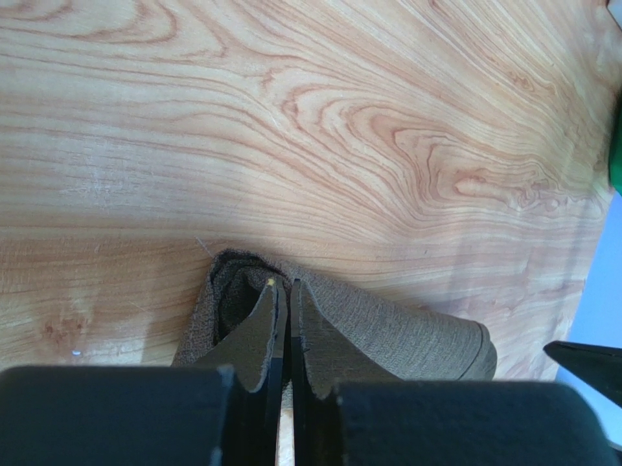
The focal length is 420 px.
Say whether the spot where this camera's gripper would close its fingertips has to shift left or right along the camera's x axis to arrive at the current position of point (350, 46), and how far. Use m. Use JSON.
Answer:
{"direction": "right", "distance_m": 0.024}

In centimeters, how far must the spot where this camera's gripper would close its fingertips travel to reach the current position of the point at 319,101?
8.0

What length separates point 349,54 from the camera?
0.593 ft

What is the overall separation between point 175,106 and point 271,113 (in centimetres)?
4.0

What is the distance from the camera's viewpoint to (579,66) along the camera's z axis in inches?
15.87

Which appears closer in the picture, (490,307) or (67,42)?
(67,42)

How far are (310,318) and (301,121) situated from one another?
93 millimetres

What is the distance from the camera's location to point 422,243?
0.27 metres

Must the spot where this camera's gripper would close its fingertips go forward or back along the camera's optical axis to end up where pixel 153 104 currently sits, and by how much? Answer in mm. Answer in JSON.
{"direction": "back", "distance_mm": 24}

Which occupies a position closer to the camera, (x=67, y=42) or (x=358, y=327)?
(x=67, y=42)

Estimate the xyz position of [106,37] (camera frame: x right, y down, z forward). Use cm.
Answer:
(-5.6, -5.3, 11.2)

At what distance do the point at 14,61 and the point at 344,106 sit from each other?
0.12m

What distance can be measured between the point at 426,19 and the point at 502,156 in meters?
0.15

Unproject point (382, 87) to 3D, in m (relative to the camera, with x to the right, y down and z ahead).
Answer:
(0.034, -0.069, 0.202)

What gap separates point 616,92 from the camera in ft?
1.74

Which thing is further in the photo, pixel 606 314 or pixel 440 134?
pixel 606 314

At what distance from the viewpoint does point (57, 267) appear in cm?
11.6

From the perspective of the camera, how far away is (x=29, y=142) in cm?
10.4

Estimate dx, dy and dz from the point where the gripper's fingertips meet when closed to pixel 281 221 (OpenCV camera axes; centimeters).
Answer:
(-0.5, -2.5, 2.7)

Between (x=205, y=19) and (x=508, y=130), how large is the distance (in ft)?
0.87

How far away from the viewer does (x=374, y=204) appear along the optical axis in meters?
0.22

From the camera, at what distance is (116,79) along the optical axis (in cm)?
11.6

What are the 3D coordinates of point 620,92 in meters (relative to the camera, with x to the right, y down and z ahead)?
(0.386, -0.176, 0.541)

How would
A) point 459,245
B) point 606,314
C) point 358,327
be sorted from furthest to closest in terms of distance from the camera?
point 606,314 > point 459,245 > point 358,327

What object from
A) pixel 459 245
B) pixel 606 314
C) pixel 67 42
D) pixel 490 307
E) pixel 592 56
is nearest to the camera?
pixel 67 42

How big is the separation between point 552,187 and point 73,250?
453mm

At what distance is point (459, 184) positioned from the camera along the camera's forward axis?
285 mm
